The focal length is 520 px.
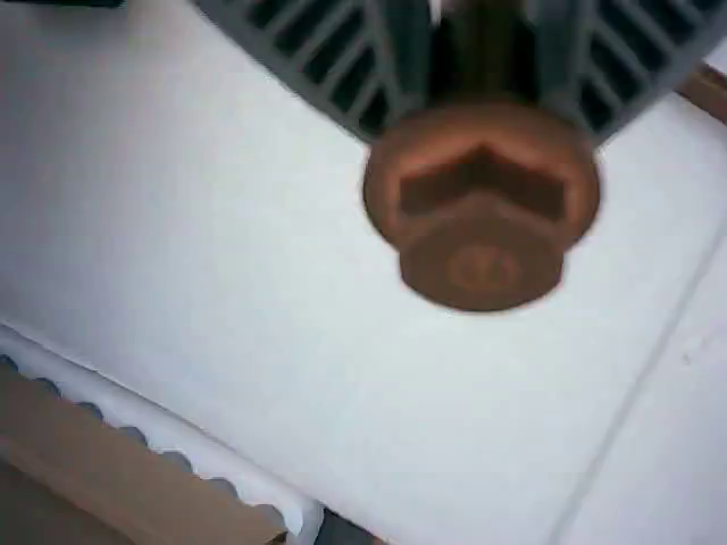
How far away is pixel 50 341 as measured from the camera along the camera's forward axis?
0.808ft

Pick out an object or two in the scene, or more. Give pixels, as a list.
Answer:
- copper bolt [483, 210]
